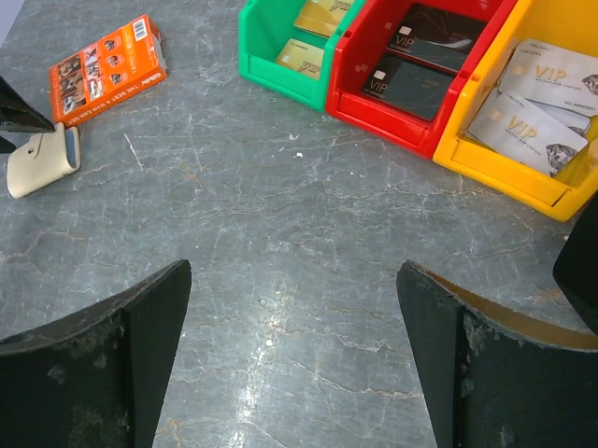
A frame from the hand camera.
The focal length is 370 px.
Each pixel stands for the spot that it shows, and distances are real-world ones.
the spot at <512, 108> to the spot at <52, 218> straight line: 56.6 cm
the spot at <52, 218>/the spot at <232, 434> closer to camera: The spot at <232, 434>
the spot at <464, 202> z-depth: 34.7 cm
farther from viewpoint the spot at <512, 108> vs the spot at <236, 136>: The spot at <236, 136>
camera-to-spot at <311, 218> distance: 38.7 cm
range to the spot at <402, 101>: 38.6 cm
